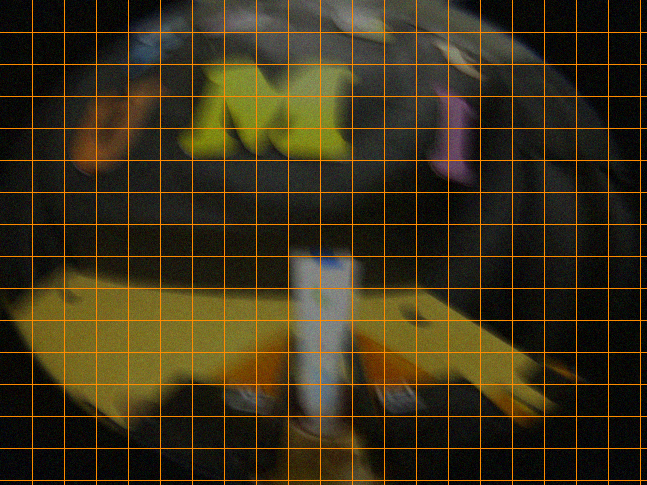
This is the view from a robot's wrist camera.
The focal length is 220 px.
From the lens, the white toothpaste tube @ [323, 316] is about 4.7 inches away.
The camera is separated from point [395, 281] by 20.3 inches.
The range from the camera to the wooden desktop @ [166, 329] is 10.1 inches.
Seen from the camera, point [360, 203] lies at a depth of 17.3 inches.
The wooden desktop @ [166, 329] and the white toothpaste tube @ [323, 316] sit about 12.3 inches from each other.
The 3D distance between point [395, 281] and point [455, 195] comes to 11.8 inches.
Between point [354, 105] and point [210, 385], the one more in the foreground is point [210, 385].
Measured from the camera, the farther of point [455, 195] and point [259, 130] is point [455, 195].
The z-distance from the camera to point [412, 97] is 16.0 inches.
